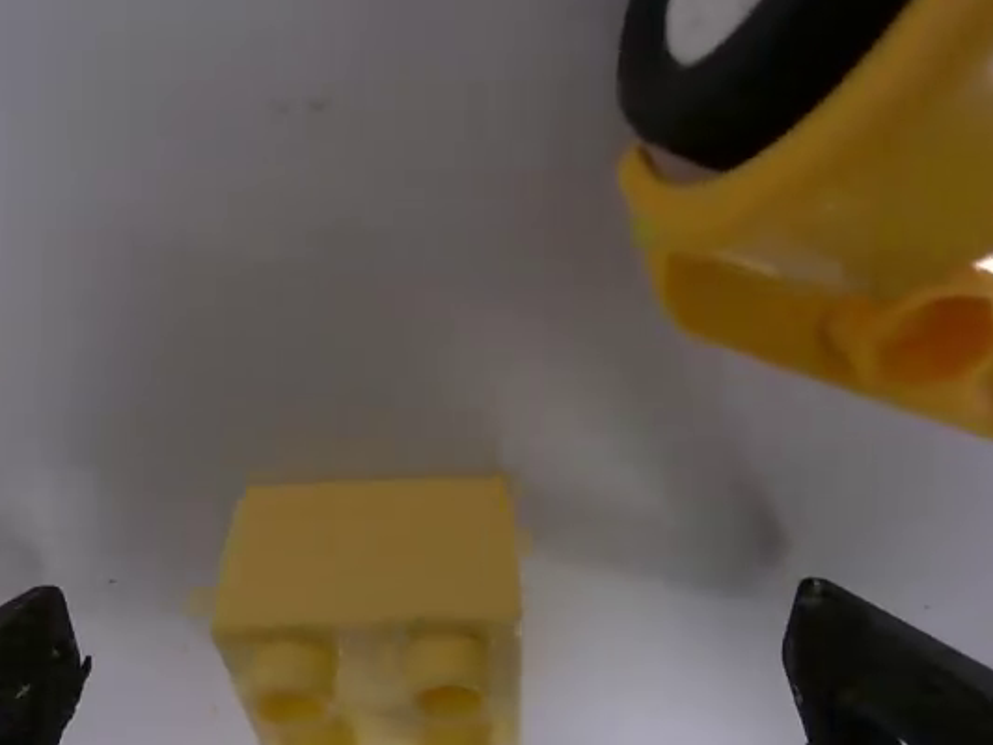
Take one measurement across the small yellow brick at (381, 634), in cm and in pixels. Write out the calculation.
Physical size ≈ 3.1 cm
Opposite edges: (215, 641), (521, 629)
Size in the image = sqrt((521 - 215)^2 + (641 - 629)^2) = 306 px
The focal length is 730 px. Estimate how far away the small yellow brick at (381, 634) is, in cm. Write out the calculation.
Depth = focal length * physical size / size in the image = 730 * 3.1 / 306 = 7.4 cm
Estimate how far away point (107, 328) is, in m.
0.072
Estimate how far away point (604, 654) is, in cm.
11.1
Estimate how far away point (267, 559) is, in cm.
8.0
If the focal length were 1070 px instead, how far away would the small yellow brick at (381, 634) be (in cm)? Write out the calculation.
Depth = focal length * physical size / size in the image = 1070 * 3.1 / 306 = 10.8 cm
